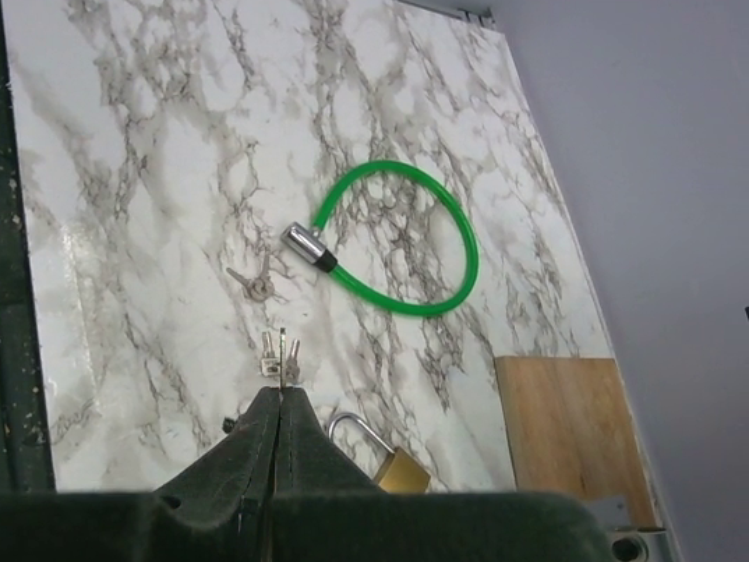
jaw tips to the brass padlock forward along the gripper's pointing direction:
141 mm
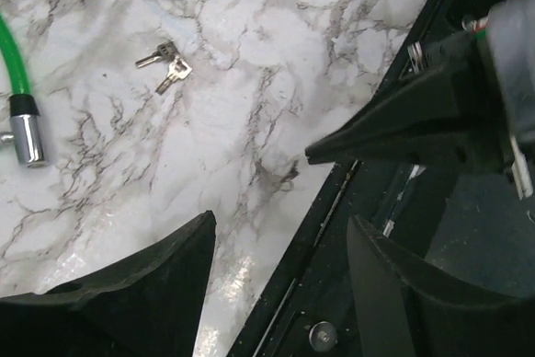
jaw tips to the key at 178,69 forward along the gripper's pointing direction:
222 mm
